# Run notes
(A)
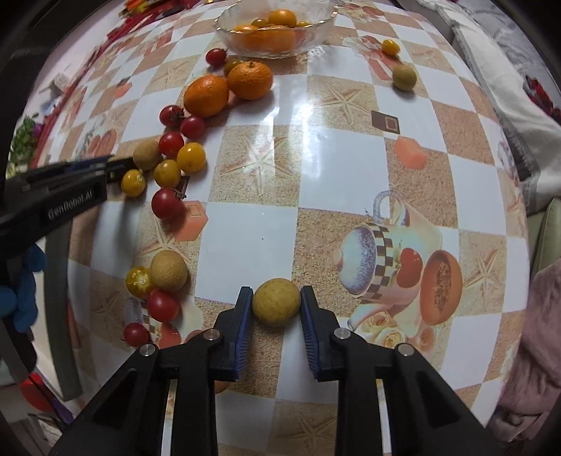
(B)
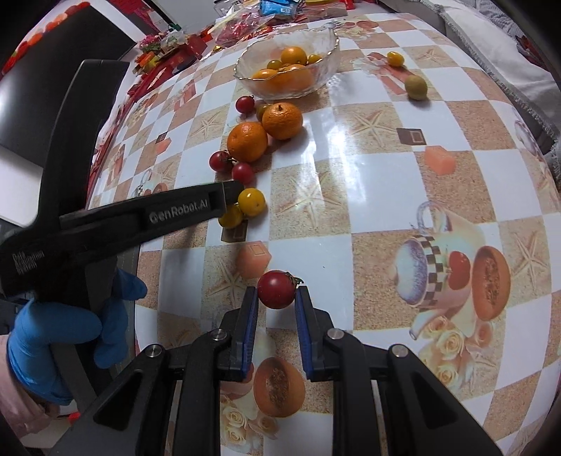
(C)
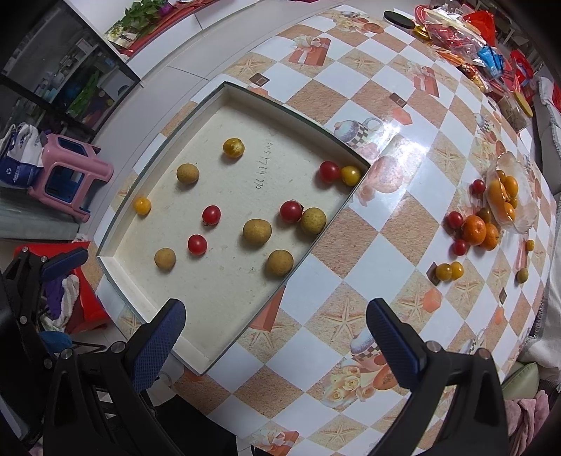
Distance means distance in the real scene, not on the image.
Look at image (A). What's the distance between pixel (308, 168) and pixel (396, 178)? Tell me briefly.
Approximately 6.4 centimetres.
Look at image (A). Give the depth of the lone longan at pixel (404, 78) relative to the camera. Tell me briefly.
Roughly 12.7 centimetres.
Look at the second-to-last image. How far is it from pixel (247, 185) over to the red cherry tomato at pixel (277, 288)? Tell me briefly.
Somewhere around 10.8 centimetres.
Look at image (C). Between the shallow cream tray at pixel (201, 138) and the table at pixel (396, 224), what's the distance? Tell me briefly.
26.0 centimetres
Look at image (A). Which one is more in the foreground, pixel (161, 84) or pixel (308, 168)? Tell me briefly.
Pixel (308, 168) is in front.
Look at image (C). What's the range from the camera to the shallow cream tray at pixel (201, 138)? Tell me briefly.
I'd estimate 24.5 centimetres.
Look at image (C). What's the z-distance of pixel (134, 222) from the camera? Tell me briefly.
It's 24.8 centimetres away.
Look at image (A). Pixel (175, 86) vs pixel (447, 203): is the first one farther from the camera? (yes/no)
yes
